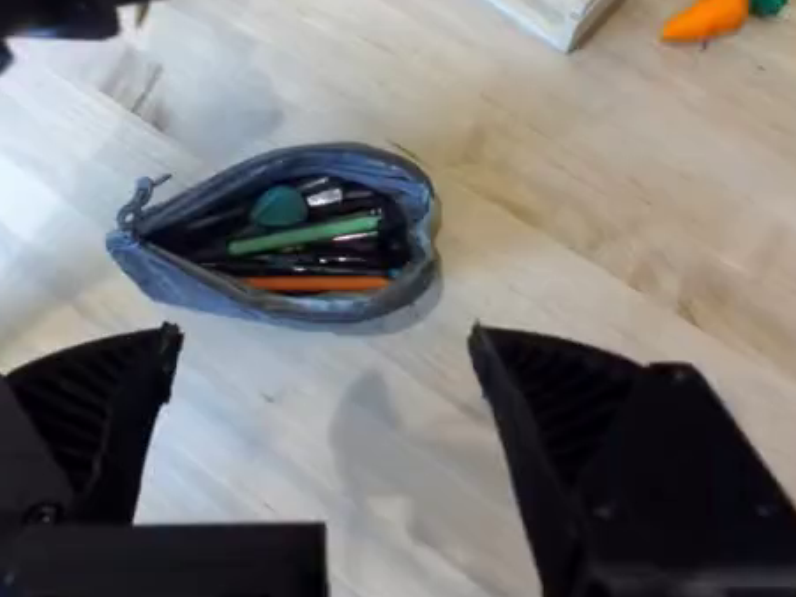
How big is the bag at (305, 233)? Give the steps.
Real size ~ 21.8 cm
Edges: (110, 233), (431, 233)
Apparent size = 431 - 110 = 321 px
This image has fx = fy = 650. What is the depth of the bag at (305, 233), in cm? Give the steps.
Distance from the camera = focal length * real size / apparent size = 650 * 21.8 / 321 = 44.1 cm
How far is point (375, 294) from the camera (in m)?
0.410
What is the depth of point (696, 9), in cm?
44.8
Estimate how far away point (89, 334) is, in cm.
52.1
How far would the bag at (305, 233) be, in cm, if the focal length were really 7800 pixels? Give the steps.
Distance from the camera = focal length * real size / apparent size = 7800 * 21.8 / 321 = 529.7 cm
